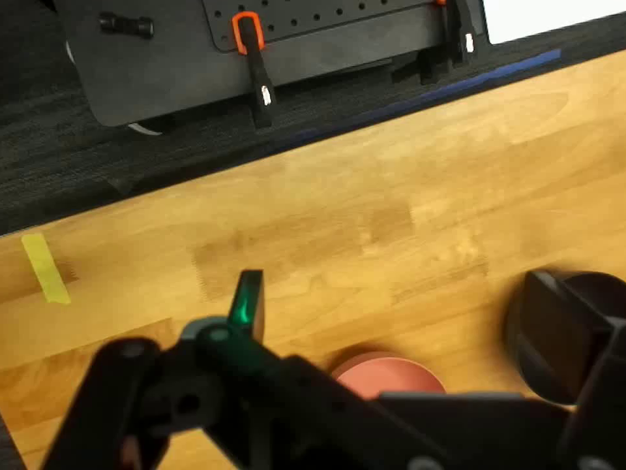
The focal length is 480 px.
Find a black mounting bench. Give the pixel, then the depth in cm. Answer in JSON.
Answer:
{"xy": [177, 72], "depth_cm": 55.3}

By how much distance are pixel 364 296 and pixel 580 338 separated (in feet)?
1.57

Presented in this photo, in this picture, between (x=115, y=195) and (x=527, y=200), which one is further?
(x=115, y=195)

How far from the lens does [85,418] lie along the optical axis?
3.38 inches

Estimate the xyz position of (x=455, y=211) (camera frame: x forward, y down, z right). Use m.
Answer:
(0.603, -0.029, 0.178)

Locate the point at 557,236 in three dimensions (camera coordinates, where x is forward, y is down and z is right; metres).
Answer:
(0.627, 0.002, 0.316)

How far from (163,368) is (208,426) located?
0.02m

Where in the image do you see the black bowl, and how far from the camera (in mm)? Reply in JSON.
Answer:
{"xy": [609, 290], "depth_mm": 613}

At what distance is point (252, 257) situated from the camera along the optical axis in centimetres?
57.8

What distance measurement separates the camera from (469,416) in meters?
0.09

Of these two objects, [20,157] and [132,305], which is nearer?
[132,305]

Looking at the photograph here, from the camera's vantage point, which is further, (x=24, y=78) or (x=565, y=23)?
(x=24, y=78)

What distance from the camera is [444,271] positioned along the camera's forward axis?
61.4 cm

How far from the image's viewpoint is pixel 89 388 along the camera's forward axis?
0.09 metres

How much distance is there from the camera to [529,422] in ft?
0.29

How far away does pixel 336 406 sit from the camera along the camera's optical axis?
0.08m

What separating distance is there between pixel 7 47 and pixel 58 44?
0.13 meters

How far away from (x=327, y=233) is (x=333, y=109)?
0.92 meters

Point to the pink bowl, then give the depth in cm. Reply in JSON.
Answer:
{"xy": [388, 375], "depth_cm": 62.1}

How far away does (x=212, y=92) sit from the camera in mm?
563
